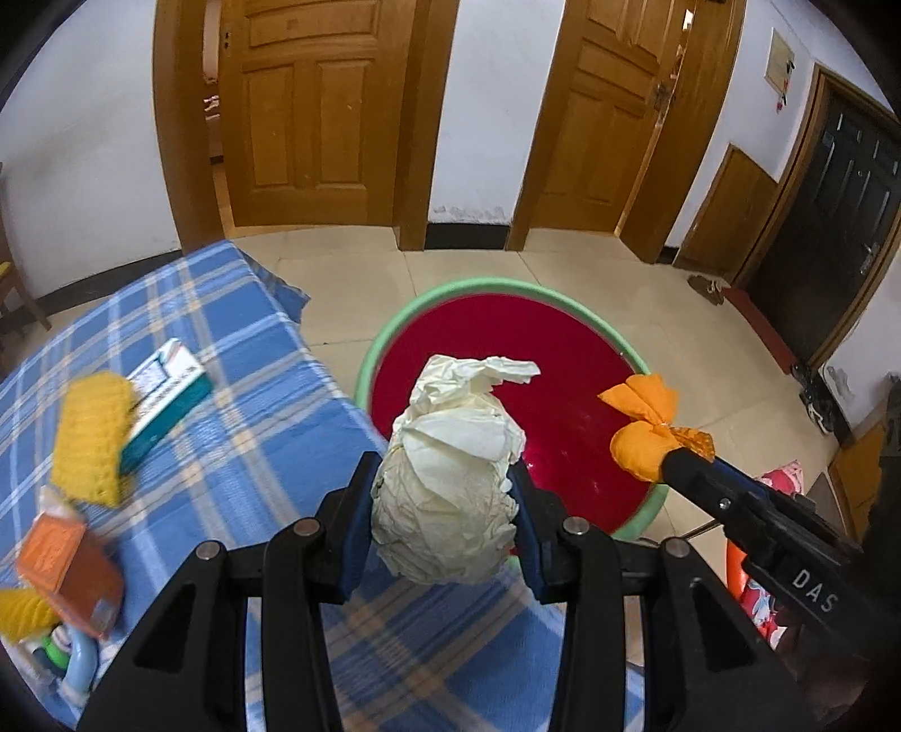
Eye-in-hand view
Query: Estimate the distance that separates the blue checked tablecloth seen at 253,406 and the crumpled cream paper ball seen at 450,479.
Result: approx. 6 in
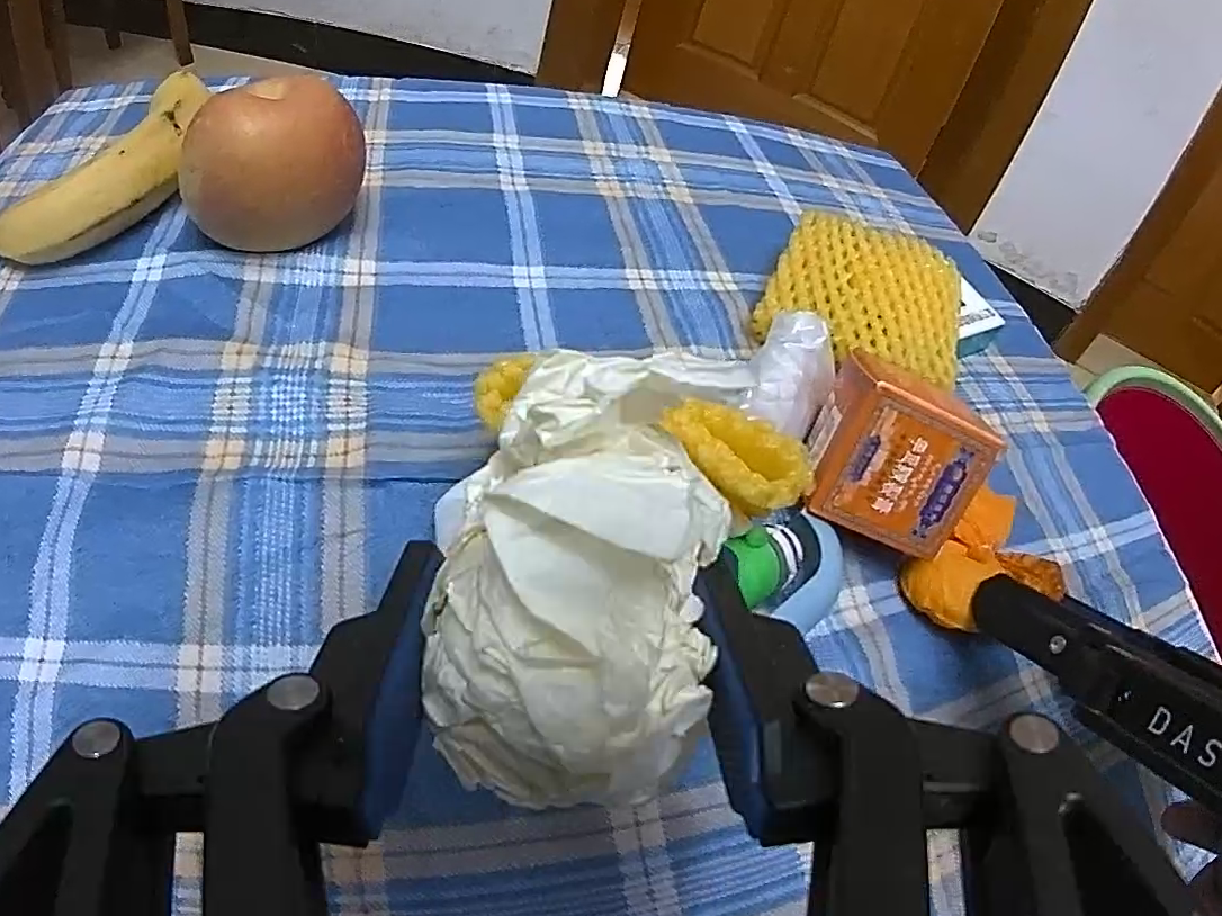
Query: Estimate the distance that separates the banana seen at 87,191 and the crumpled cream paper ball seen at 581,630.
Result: approx. 10 in
